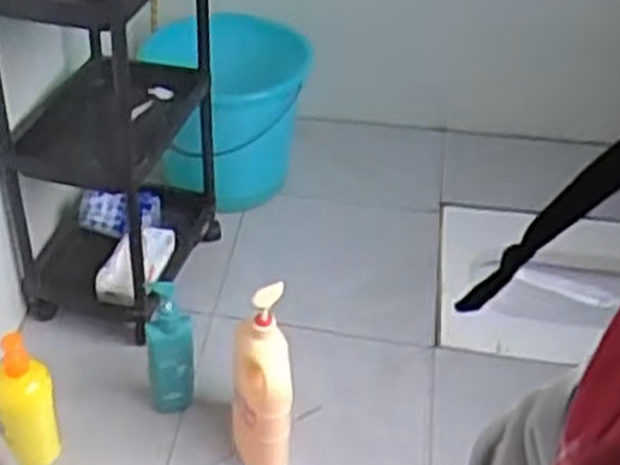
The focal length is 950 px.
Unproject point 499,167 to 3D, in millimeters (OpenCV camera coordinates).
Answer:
(340, -119, 1786)

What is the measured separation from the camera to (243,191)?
1.68 meters

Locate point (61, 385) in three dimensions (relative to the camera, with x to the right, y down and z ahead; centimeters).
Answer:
(-39.7, 24.3, 147.2)

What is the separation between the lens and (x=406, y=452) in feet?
4.62

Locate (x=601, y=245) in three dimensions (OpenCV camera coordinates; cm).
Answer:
(48.9, 2.3, 167.5)

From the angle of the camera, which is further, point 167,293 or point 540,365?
point 540,365

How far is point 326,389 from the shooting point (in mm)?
1491

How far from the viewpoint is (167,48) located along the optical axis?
1672 mm

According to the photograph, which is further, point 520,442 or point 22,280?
point 22,280

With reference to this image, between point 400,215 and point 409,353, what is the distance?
12.48 inches

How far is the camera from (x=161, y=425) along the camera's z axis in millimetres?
1413

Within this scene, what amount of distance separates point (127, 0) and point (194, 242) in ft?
1.94

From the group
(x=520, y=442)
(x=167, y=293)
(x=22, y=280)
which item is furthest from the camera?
(x=22, y=280)

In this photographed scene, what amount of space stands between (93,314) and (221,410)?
263mm

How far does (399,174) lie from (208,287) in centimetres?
46.6

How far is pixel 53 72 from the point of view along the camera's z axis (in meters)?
1.49

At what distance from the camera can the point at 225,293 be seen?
1572 mm

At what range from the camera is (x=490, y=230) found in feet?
5.67

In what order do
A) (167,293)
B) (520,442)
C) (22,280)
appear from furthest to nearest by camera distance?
(22,280) > (167,293) > (520,442)

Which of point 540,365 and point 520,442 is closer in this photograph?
point 520,442

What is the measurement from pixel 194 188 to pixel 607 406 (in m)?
1.44

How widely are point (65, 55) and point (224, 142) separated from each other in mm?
291

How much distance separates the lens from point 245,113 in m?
1.54
